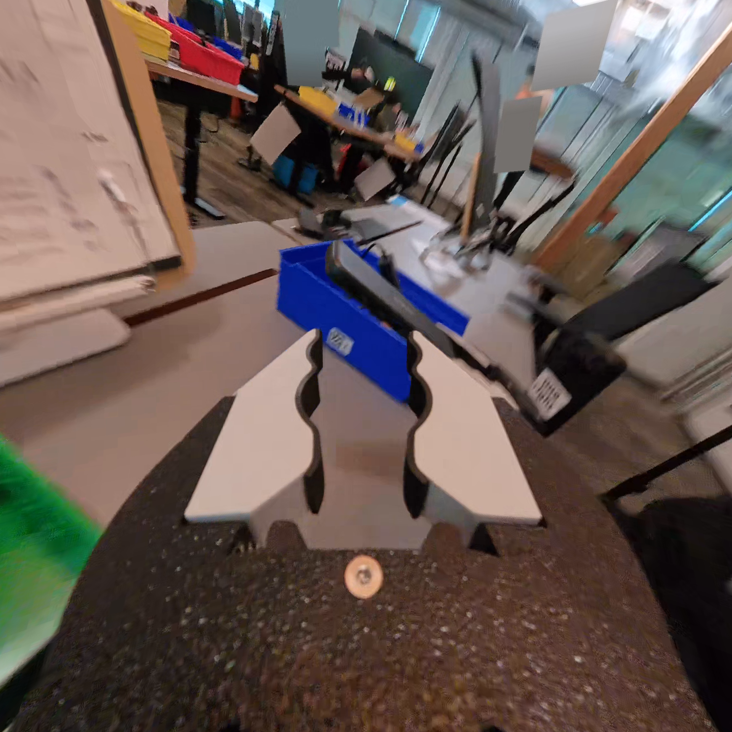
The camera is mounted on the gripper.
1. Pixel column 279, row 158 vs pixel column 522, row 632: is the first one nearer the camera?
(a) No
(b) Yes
a
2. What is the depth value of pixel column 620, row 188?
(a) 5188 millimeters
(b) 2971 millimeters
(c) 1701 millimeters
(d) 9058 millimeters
b
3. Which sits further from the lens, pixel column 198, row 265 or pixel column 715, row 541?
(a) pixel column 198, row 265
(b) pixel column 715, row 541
a
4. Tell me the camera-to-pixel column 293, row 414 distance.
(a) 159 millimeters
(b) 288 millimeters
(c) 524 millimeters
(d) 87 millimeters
d
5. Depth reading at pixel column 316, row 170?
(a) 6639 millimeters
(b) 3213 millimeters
b
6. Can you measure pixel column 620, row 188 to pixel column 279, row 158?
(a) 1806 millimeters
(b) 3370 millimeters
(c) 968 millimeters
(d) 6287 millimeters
b
